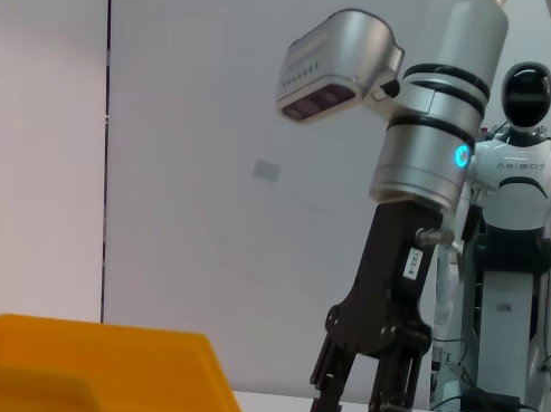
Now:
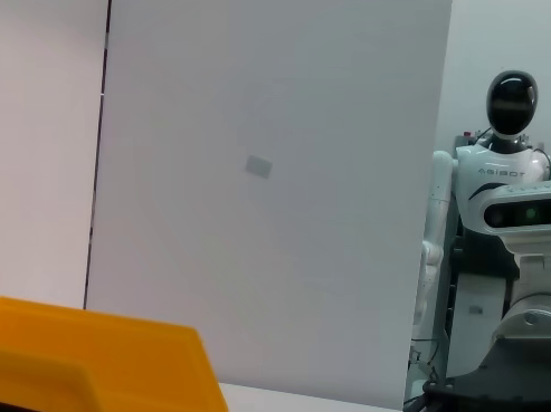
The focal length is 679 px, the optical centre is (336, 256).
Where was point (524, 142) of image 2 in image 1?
[543, 134]
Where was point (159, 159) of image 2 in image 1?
[167, 169]
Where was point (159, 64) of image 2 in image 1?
[161, 74]
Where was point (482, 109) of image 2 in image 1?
[497, 104]
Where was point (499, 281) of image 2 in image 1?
[525, 277]
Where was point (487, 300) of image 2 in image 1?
[515, 297]
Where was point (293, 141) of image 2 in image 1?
[300, 142]
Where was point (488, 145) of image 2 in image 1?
[506, 139]
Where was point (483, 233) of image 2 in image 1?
[506, 229]
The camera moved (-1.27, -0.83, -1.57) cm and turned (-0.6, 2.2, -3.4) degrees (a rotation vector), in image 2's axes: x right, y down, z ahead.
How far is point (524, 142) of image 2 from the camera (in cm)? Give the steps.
Same point in image 1: (543, 134)
Lens distortion: small
Corrected for the turn = (543, 134) rotated by (0.6, -2.2, 3.4) degrees = (522, 140)
Disparity in x = 522 − 524 = -2 px, too small to triangulate
Depth by eye ≈ 226.8 cm
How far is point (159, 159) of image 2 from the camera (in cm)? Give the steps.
Same point in image 1: (167, 169)
Lens distortion: small
Corrected for the turn = (167, 169) rotated by (0.6, -2.2, 3.4) degrees = (145, 150)
Disparity in x = 145 − 159 = -14 px
Pixels from centre = 145 − 336 = -191 px
Depth = (focal length × move right − pixels from centre × move ahead) ÷ disparity = (679 × (-1.27) − (-191) × (-1.57)) ÷ (-14) = (-862.33 − 299.87) ÷ (-14) = -1162.2 ÷ (-14) = 83.0 cm
